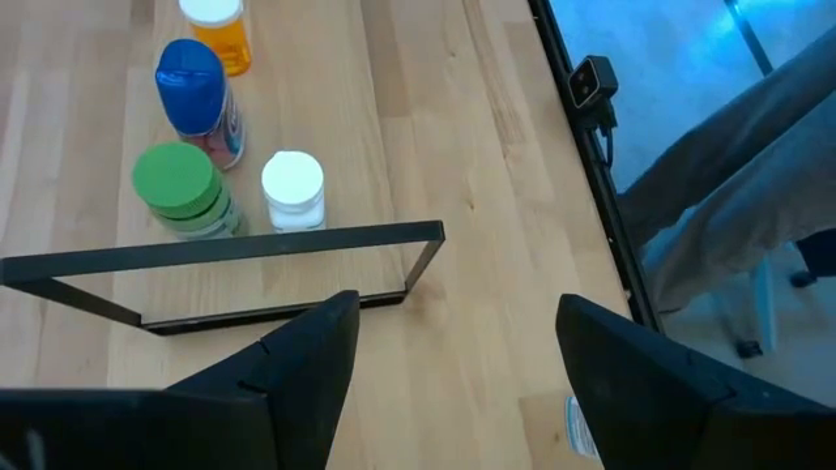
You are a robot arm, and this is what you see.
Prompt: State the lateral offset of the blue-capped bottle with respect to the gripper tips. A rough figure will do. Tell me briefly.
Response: Around 16 centimetres left.

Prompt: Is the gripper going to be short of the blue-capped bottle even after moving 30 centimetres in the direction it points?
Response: no

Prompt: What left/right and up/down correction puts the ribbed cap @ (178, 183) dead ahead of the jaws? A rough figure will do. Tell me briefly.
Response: 15 centimetres left and 0 centimetres up should do it.

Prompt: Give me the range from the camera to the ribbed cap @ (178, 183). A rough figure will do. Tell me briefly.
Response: That's 25 centimetres.

